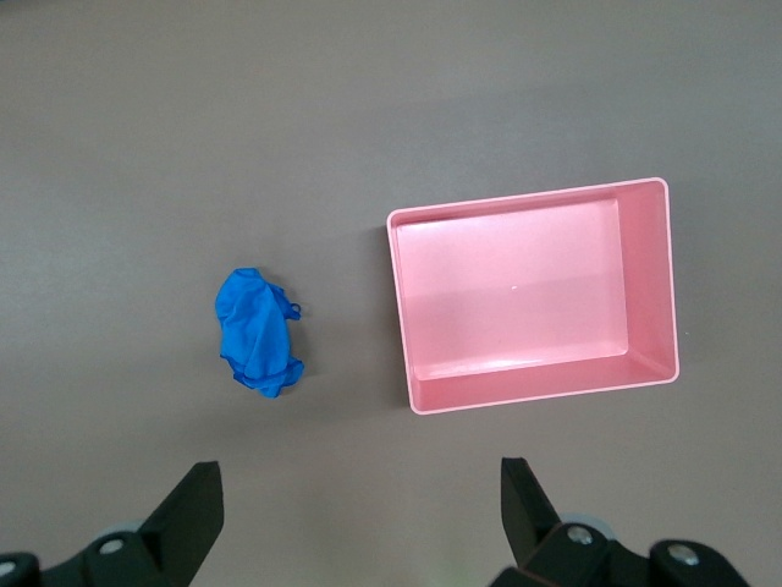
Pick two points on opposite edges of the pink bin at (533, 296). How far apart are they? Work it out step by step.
True span ≈ 33.4 cm
Edge pixels: (399, 313), (672, 279)
Apparent span = √((672 − 399)² + (313 − 279)²) = 275 px
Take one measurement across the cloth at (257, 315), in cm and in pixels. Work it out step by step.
True span ≈ 16.4 cm
Edge pixels: (255, 269), (263, 394)
Apparent span = √((263 − 255)² + (394 − 269)²) = 125 px
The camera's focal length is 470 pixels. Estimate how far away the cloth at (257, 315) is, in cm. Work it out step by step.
Depth = focal length × true span / apparent span = 470 × 16.4 / 125 = 61.7 cm
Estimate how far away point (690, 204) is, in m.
0.617
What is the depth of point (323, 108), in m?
0.602
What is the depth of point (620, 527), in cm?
67.8
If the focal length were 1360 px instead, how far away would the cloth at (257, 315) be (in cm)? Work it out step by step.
Depth = focal length × true span / apparent span = 1360 × 16.4 / 125 = 178.4 cm
